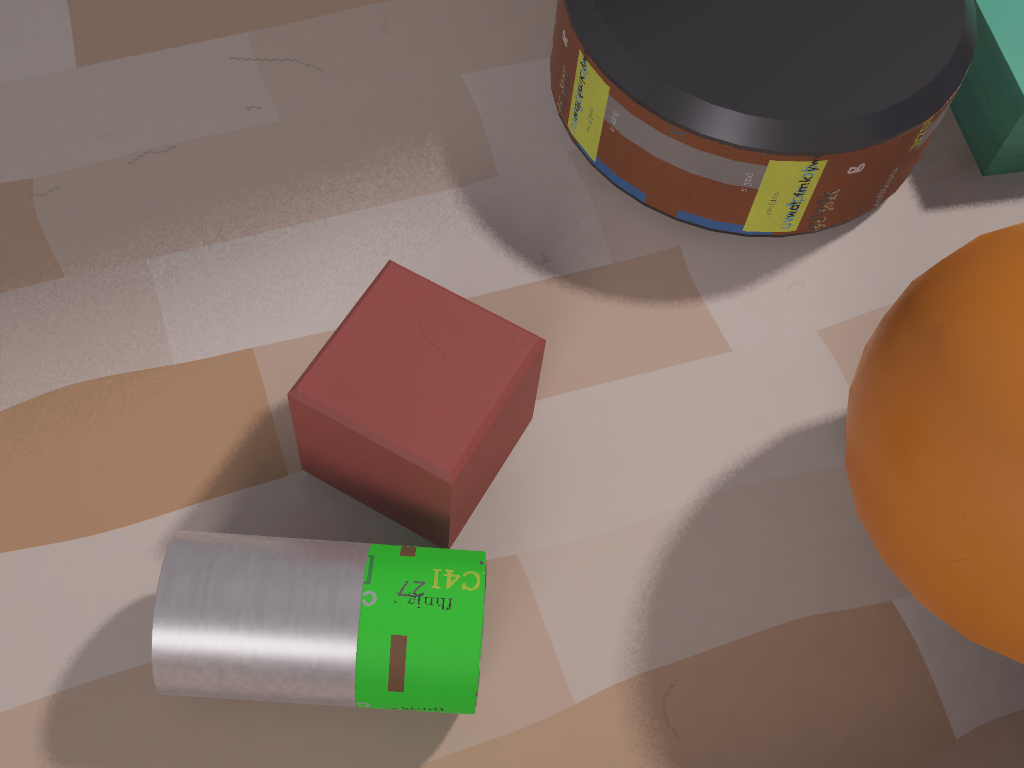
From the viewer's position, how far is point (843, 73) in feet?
0.77

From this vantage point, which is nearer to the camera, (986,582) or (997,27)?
(986,582)

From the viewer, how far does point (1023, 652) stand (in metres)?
0.19

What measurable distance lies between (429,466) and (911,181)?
0.14 m

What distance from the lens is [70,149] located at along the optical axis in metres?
0.26

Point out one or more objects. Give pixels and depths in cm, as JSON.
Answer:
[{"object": "block", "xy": [416, 402], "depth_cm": 19.8}]

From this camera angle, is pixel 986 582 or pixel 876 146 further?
pixel 876 146

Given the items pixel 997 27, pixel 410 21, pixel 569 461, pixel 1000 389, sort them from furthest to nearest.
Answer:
pixel 410 21
pixel 997 27
pixel 569 461
pixel 1000 389

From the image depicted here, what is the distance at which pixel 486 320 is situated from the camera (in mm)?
207

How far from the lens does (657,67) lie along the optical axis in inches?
9.12

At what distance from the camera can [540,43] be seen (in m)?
0.28

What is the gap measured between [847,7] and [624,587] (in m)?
0.12

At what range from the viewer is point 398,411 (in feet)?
0.65

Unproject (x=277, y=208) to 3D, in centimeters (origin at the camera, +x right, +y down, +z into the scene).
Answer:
(-4.8, -3.6, 25.3)

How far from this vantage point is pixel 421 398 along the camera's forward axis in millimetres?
199

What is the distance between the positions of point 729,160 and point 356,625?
0.11 metres

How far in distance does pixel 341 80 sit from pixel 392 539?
109mm

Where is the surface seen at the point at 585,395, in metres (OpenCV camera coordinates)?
(0.014, 0.002, 0.237)
